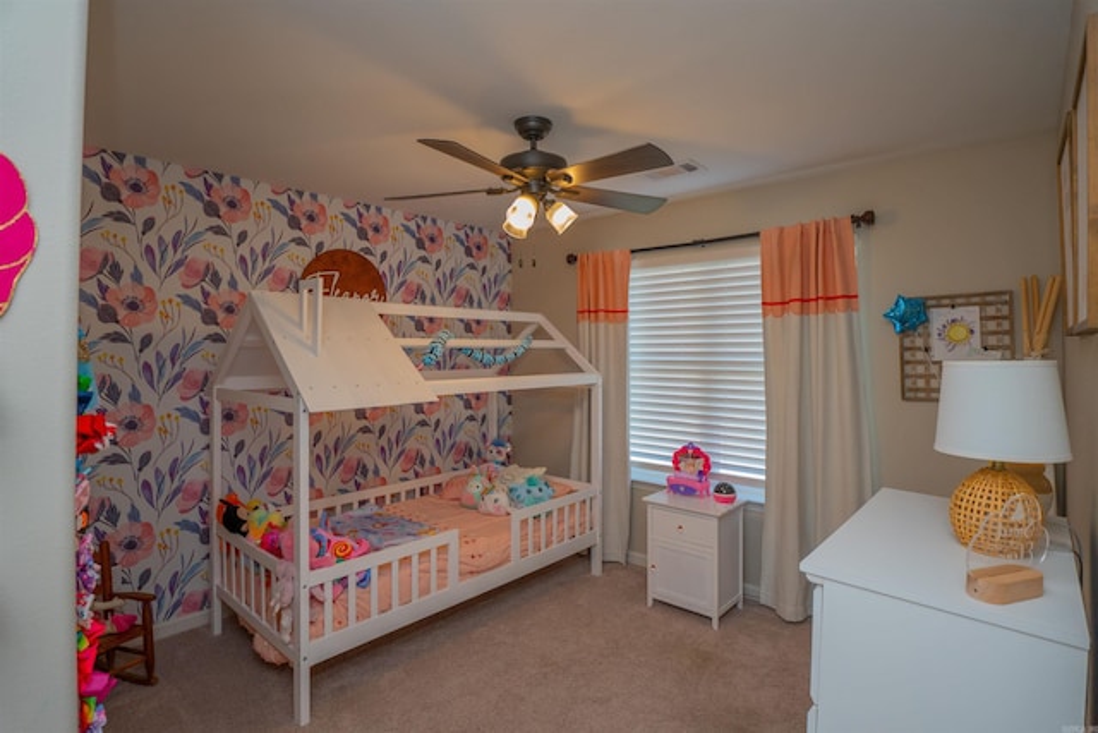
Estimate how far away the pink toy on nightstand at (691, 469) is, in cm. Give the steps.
Edges: (688, 442), (688, 496)
Actual span ~ 32.9 cm
Apparent span = 496 - 442 = 54 px
Focal length ~ 560 px
Distance = focal length * actual span / apparent span = 560 * 32.9 / 54 = 341.2 cm
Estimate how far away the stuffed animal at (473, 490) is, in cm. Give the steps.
Edges: (483, 473), (465, 506)
Actual span ~ 23.5 cm
Apparent span = sqrt((483 - 465)**2 + (506 - 473)**2) = 38 px
Distance = focal length * actual span / apparent span = 560 * 23.5 / 38 = 346.3 cm
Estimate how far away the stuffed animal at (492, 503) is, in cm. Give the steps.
Edges: (477, 507), (511, 507)
Actual span ~ 20.3 cm
Apparent span = 511 - 477 = 34 px
Distance = focal length * actual span / apparent span = 560 * 20.3 / 34 = 334.4 cm
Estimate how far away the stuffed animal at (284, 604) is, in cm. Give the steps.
Edges: (288, 561), (284, 640)
Actual span ~ 33.1 cm
Apparent span = sqrt((288 - 284)**2 + (640 - 561)**2) = 79 px
Distance = focal length * actual span / apparent span = 560 * 33.1 / 79 = 234.6 cm
